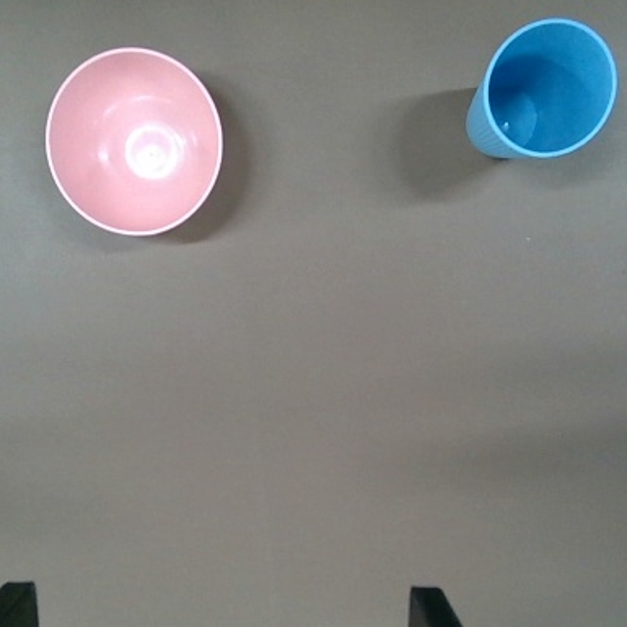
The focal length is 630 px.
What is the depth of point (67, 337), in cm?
56.2
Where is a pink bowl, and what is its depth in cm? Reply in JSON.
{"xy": [134, 135], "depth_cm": 51.4}
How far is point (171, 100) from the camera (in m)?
0.494
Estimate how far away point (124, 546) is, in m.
0.596
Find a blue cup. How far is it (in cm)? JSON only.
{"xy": [544, 100], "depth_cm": 47.8}
